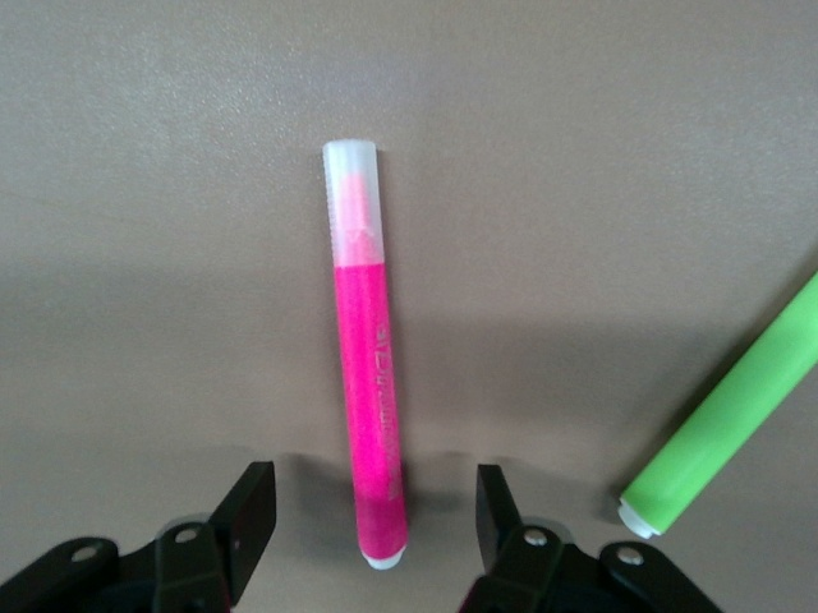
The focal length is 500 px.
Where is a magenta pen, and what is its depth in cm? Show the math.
Pixel: (350, 160)
Edge pixels: (348, 139), (383, 568)
Apparent span = sqrt((383 - 348)**2 + (568 - 139)**2) = 430 px
True span ~ 13.1 cm
Distance = focal length * true span / apparent span = 500 * 13.1 / 430 = 15.2 cm
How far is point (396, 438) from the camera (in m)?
0.154
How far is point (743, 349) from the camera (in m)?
0.152
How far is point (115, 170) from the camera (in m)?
0.152
